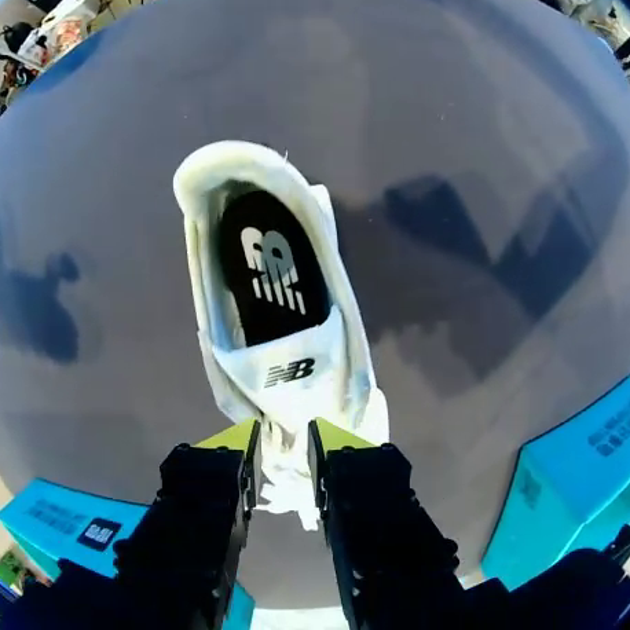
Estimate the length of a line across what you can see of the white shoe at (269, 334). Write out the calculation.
Actual size ≈ 7.8 cm
Endpoints: (202, 353), (358, 310)
Apparent size = sqrt((358 - 202)^2 + (353 - 310)^2) = 162 px
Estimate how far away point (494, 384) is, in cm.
21.7
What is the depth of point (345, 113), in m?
0.194
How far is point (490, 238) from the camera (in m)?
0.198
